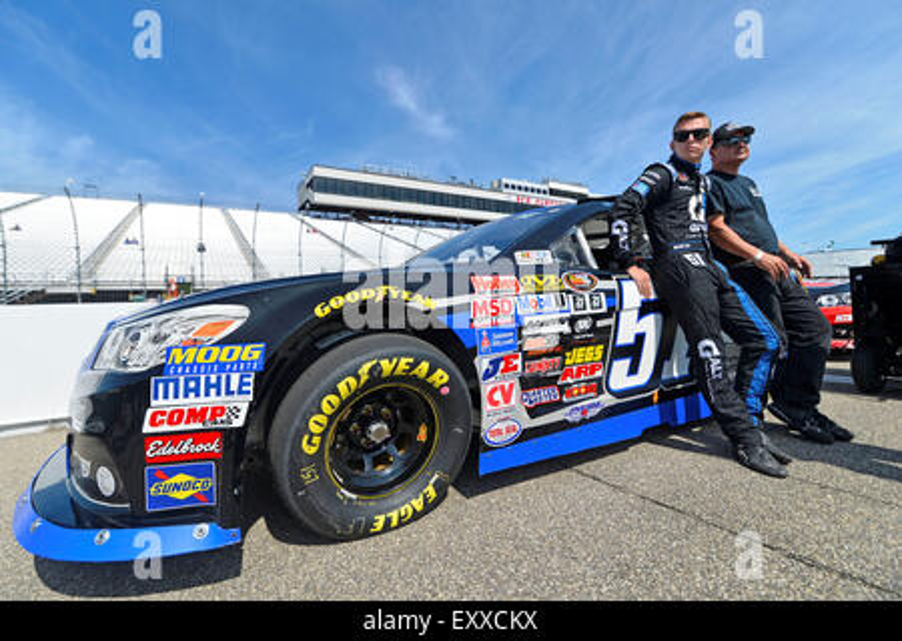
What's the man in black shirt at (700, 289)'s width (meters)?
About 0.43 meters

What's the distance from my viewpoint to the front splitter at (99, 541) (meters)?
About 1.57 meters

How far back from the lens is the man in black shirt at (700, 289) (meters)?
About 2.44 meters

